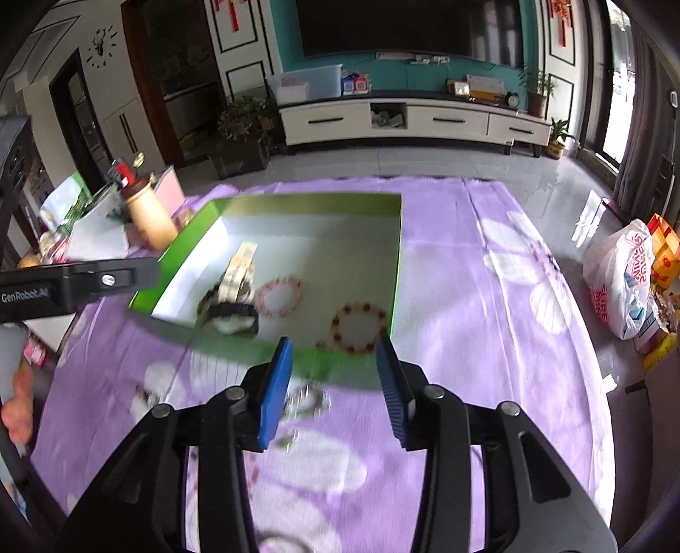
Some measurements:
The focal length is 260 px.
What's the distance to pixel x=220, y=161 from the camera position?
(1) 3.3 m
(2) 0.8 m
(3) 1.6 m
3
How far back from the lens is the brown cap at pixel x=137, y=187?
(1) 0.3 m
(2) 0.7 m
1
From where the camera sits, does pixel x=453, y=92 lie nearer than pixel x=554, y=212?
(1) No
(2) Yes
1
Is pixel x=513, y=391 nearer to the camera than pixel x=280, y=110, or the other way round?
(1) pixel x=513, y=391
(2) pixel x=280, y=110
1
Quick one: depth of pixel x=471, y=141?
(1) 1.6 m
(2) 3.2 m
1
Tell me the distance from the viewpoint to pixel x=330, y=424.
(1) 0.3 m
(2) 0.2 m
2
